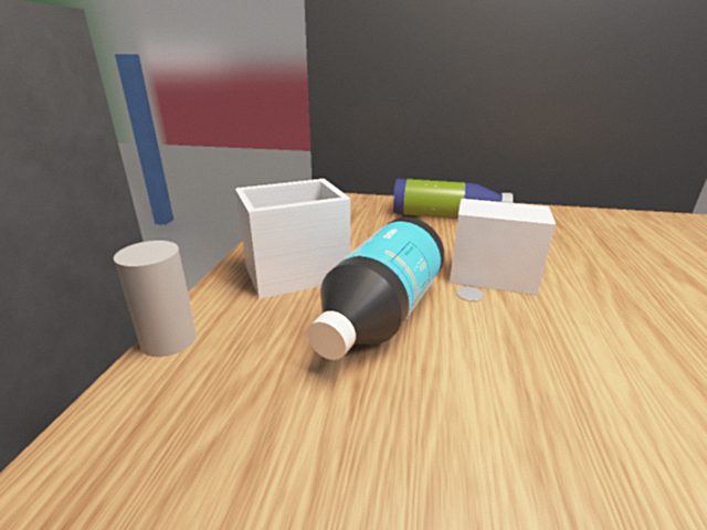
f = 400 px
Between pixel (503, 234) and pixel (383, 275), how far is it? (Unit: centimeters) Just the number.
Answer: 14.7
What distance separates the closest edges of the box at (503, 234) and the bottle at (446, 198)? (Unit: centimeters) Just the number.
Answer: 12.5
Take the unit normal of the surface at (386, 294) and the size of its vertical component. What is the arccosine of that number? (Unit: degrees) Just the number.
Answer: 58
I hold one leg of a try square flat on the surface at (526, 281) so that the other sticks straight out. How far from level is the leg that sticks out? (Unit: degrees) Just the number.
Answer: 0
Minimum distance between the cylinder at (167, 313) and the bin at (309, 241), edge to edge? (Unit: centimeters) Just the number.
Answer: 6.6
